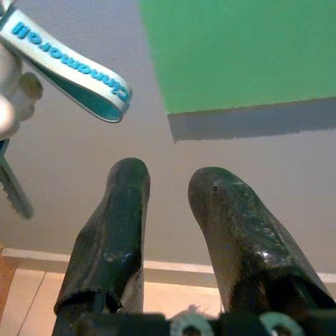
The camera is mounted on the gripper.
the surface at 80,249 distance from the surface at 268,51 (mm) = 265
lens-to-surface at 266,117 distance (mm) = 327
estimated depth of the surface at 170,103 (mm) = 328
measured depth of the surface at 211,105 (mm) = 319
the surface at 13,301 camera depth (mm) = 849
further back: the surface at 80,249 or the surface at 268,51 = surface at 268,51
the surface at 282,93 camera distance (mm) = 293
